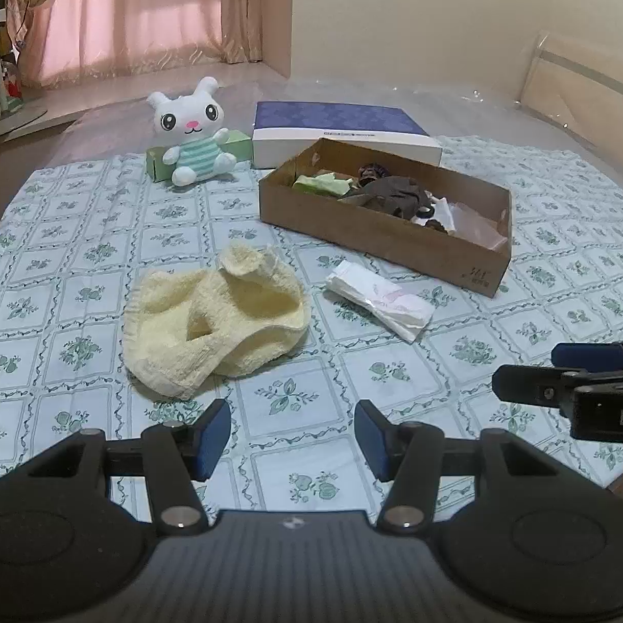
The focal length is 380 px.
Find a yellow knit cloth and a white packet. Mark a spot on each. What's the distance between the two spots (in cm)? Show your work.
Yellow knit cloth: pixel (212, 328), depth ≈ 33.1 cm
White packet: pixel (380, 305), depth ≈ 39.1 cm
Difference across the image ≈ 16.4 cm
Depth difference = 39.1 − 33.1 = 6.0 cm
Straight-line distance = √(difference across the image² + depth difference²) = √(16.4² + 6.0²) = 17.5 cm
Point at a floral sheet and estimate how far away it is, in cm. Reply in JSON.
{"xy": [48, 308], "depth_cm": 39.2}
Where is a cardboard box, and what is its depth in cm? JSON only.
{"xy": [385, 236], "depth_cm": 45.1}
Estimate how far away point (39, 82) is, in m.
1.48
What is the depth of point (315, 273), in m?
0.45
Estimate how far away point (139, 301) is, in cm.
37.7
